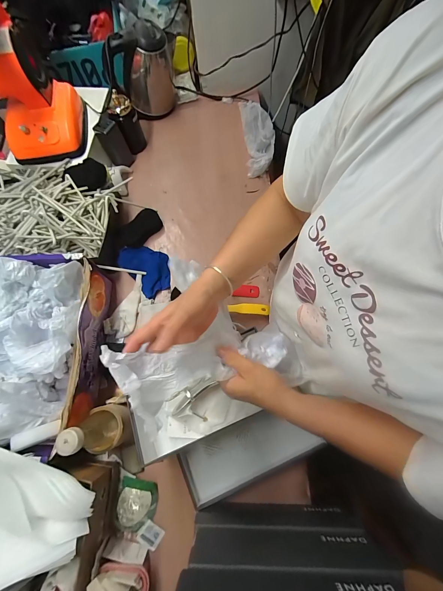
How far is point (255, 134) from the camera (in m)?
0.77
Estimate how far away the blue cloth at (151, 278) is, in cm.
69.8
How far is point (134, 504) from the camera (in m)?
0.53
